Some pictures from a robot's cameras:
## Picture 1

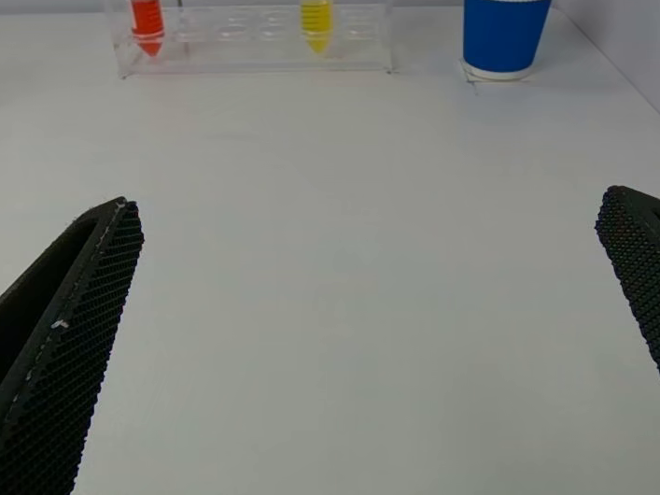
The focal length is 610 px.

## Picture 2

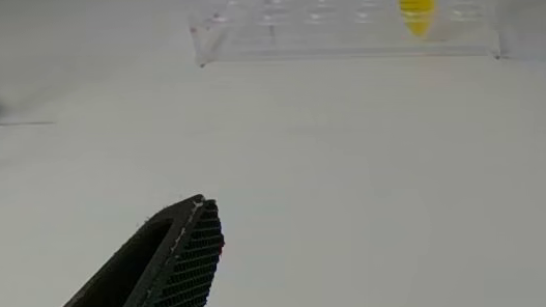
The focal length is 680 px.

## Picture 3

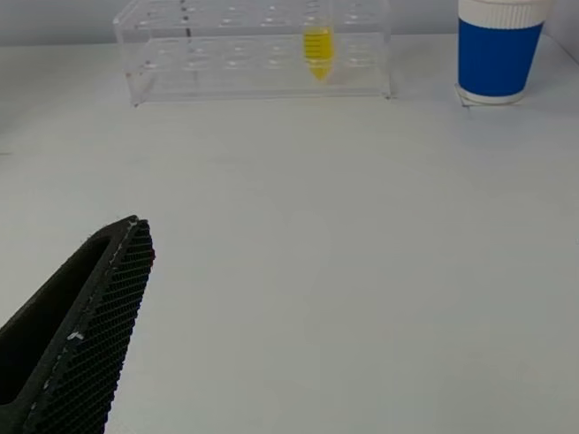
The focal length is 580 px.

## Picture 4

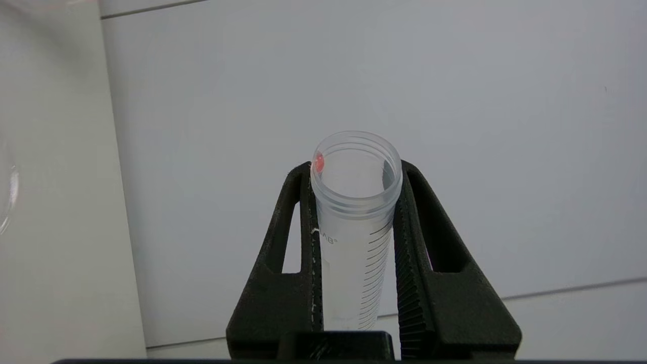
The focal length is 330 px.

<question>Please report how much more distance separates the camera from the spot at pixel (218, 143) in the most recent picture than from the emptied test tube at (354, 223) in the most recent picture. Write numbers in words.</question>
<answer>Twenty-three centimetres.</answer>
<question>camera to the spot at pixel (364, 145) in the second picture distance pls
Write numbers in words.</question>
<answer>Forty-two centimetres.</answer>
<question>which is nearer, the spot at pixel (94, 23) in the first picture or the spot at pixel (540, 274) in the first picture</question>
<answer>The spot at pixel (540, 274) in the first picture.</answer>
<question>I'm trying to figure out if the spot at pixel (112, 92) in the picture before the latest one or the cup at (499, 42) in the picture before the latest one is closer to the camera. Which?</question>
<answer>The cup at (499, 42) in the picture before the latest one.</answer>
